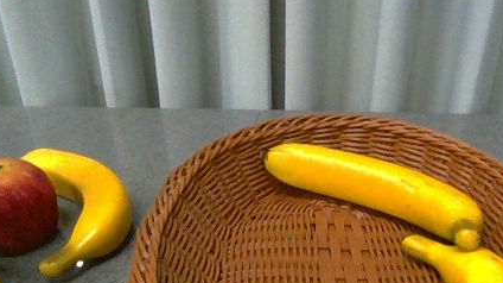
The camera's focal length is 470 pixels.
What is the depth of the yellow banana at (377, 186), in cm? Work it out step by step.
Physical size ~ 17.7 cm
Opposite edges: (272, 147), (482, 225)
Size in pixels = sqrt((482 - 272)**2 + (225 - 147)**2) = 224 px
Distance = focal length * physical size / size in pixels = 470 * 17.7 / 224 = 37.1 cm
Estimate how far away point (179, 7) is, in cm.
59.7
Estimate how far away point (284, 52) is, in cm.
61.8
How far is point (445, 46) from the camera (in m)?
0.623
